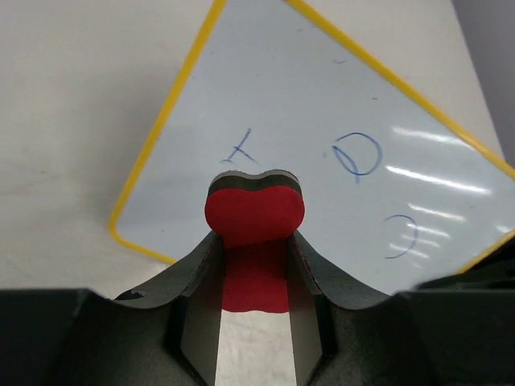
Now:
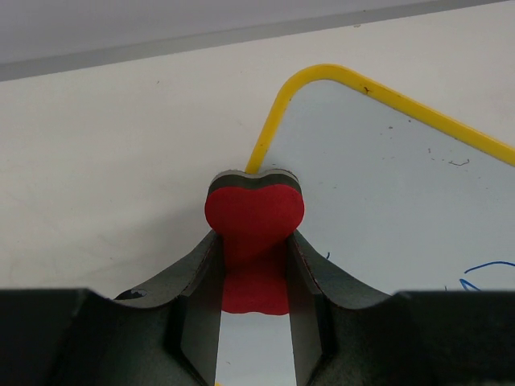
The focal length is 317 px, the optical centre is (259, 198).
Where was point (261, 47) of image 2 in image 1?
out of view
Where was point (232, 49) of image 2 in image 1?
out of view
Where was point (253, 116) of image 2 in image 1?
[180, 38]
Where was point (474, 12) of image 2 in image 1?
out of view
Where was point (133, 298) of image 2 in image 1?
on the gripper
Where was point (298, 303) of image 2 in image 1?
on the gripper
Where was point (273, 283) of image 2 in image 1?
moved
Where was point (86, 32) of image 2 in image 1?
out of view
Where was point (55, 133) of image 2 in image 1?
out of view
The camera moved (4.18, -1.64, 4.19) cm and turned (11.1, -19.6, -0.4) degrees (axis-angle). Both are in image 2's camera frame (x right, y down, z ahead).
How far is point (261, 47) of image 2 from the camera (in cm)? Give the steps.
In image 1: out of view, so can't triangulate
Depth ≈ 33.1 cm
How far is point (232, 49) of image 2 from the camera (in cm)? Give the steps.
In image 1: out of view, so can't triangulate
Depth ≈ 32.4 cm
